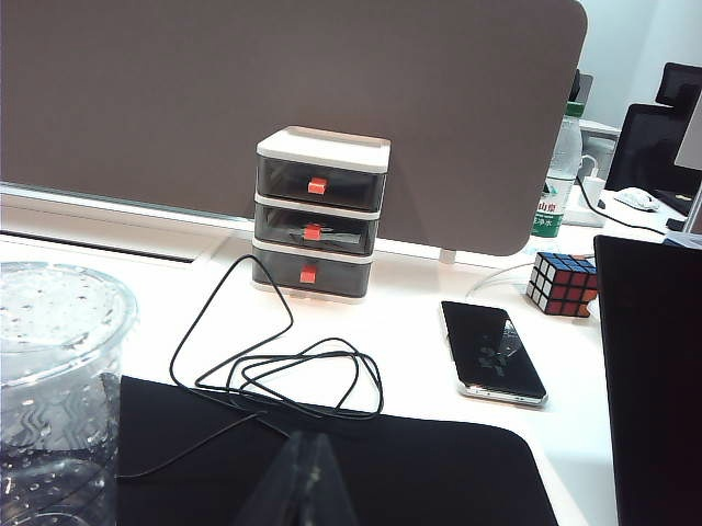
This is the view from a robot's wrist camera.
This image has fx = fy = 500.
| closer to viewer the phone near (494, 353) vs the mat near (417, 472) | mat |
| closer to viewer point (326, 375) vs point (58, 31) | point (326, 375) |
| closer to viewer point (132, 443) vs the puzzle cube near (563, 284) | point (132, 443) |
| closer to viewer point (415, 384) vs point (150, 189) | point (415, 384) |
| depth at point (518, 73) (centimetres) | 58.5 |
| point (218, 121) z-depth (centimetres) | 64.4 |
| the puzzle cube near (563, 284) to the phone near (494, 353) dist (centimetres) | 15.7 |
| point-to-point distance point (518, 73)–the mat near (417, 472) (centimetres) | 46.5 |
